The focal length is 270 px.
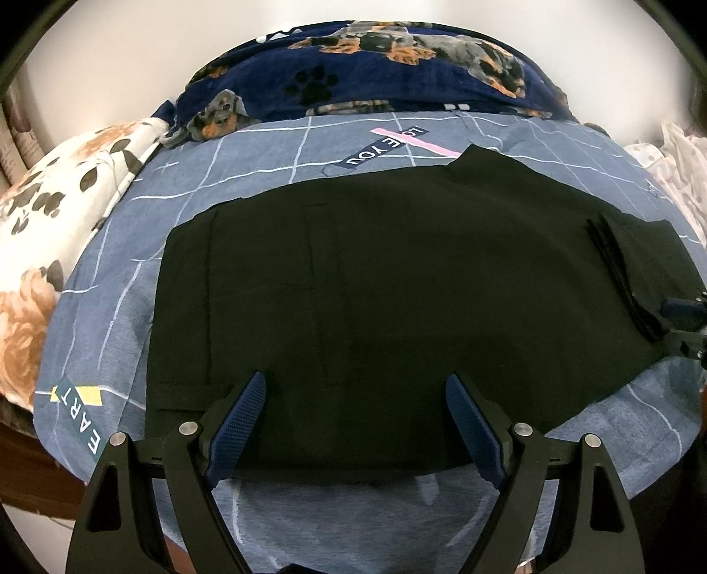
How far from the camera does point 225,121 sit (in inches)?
13.16

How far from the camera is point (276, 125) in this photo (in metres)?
0.33

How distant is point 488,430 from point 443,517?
5.8cm

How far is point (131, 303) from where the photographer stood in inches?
6.09

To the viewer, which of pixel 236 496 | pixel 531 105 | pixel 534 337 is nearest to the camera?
pixel 236 496

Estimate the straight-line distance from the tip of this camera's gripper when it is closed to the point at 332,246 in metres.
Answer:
0.07

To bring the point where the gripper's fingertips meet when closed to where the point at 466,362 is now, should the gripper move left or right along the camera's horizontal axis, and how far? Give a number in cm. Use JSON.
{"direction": "right", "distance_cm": 5.6}

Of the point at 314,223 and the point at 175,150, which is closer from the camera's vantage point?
the point at 314,223

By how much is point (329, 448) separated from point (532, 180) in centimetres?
27.2

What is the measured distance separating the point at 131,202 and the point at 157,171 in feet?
0.32

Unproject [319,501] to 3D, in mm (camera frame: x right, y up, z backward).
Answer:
(-15, -90, -95)

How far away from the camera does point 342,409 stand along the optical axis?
0.11 metres

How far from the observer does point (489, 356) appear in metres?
0.12

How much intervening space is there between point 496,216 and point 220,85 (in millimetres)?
488

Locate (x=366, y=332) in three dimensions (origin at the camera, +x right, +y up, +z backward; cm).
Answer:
(0.6, -1.7, -13.0)

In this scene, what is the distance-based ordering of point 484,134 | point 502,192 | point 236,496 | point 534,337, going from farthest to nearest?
point 484,134
point 502,192
point 534,337
point 236,496

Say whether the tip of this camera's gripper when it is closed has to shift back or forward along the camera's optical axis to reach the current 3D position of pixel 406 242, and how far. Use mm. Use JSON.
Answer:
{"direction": "forward", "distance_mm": 27}

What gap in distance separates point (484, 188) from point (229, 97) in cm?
39.8

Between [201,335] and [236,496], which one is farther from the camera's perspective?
[201,335]

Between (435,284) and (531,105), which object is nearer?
(435,284)

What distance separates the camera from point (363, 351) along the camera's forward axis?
12.6 centimetres

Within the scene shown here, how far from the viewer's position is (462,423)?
0.09 metres

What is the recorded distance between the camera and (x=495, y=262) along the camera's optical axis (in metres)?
0.15

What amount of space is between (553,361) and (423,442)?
0.284 ft

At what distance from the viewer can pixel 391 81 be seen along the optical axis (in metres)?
0.31

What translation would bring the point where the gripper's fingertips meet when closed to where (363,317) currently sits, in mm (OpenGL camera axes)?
(5, 25, -4)

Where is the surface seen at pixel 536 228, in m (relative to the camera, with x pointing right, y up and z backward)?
(0.140, 0.053, -0.170)
